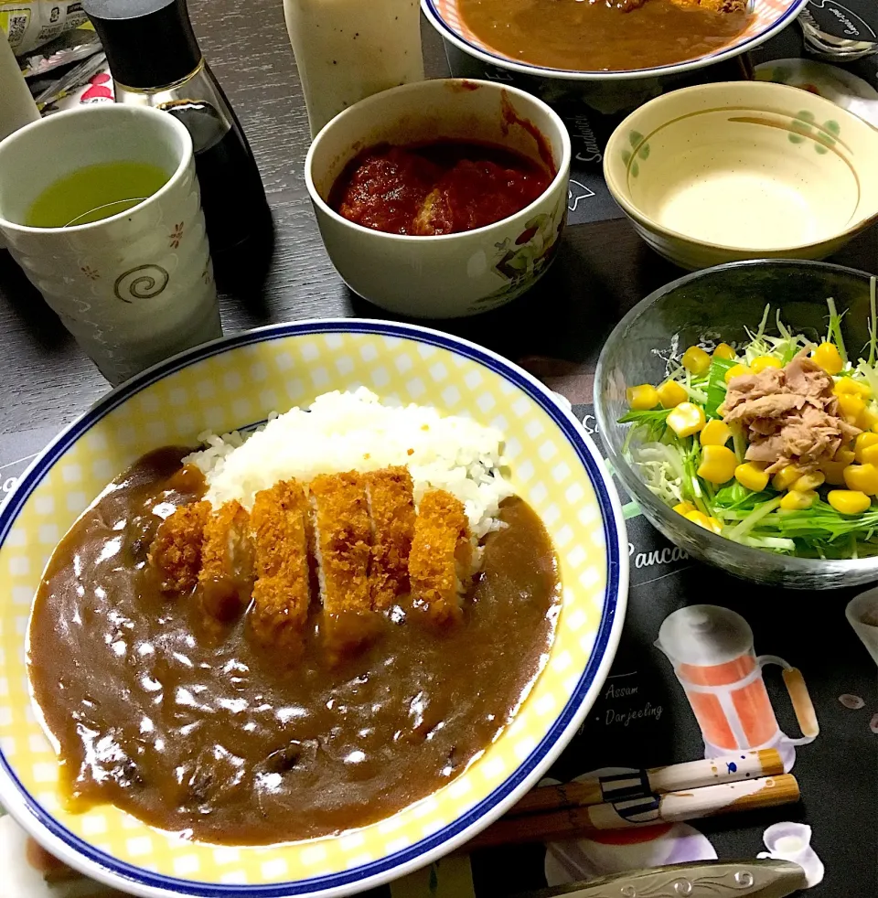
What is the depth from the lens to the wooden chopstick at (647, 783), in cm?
35.0
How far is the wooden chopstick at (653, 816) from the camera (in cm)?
34.3
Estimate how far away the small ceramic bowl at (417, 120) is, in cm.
46.3
